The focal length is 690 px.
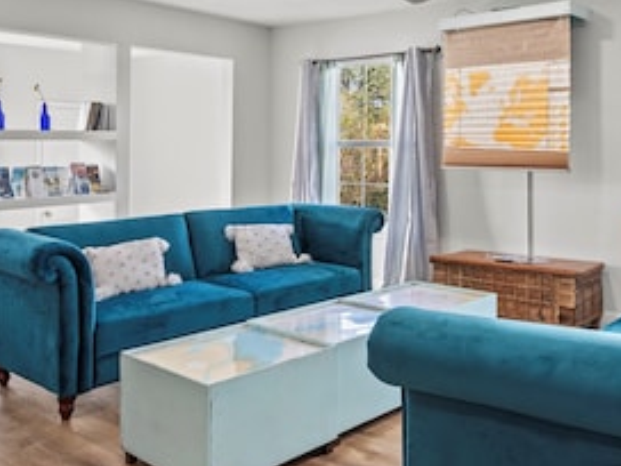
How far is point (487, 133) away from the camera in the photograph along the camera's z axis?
4.98 meters

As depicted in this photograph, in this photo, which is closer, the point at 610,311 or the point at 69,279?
the point at 69,279

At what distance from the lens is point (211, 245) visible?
4.83 meters

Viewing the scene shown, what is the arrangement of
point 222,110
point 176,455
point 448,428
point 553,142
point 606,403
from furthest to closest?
1. point 222,110
2. point 553,142
3. point 176,455
4. point 448,428
5. point 606,403

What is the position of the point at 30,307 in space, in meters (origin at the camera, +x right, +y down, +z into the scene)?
(-1.33, 0.33, 3.75)

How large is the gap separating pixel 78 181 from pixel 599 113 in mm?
3998

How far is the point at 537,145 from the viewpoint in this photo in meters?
4.69

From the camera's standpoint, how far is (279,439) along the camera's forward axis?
290 centimetres

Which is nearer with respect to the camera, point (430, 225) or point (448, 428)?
point (448, 428)

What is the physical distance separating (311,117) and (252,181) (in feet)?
3.07

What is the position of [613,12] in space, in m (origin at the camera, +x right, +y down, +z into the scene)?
(2.11, -1.53, 4.40)

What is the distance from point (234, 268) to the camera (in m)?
4.80

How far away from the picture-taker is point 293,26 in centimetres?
672

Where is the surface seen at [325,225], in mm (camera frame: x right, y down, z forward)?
(132, -75, 5127)

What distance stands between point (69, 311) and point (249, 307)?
103 cm

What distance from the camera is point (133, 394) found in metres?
3.02

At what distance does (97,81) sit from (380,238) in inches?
108

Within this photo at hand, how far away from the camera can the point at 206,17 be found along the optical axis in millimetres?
6365

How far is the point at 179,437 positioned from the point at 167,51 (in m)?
4.13

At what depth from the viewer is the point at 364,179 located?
21.0ft

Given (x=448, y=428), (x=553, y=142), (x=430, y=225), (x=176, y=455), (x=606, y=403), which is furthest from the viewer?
(x=430, y=225)

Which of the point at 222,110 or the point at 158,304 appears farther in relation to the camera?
the point at 222,110

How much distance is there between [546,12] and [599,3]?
411 mm
